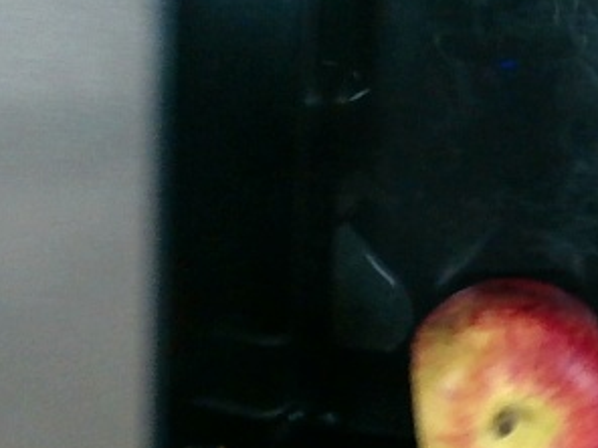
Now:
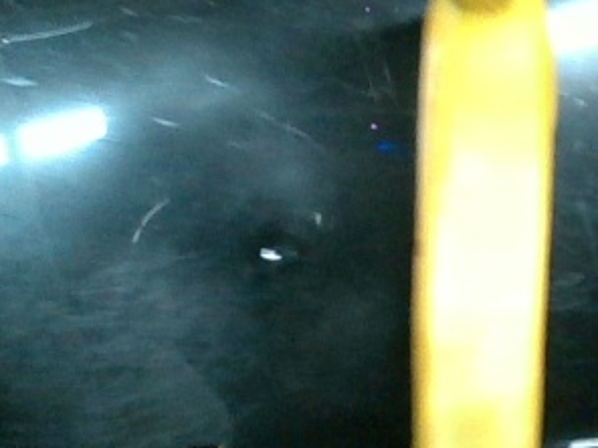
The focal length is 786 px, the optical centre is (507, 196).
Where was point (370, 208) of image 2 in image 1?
out of view
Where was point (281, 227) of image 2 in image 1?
out of view
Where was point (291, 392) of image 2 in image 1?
out of view
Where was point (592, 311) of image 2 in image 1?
out of view
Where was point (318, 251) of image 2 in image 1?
out of view
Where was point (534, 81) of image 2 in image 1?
out of view
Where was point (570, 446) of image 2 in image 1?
out of view
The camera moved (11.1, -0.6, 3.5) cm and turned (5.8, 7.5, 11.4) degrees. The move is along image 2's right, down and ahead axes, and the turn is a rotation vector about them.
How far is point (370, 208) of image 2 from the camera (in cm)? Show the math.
Same point in image 1: out of view, so can't triangulate
Estimated depth ≈ 25.8 cm
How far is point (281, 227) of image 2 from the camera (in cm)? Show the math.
Same point in image 1: out of view, so can't triangulate
Estimated depth ≈ 25.4 cm
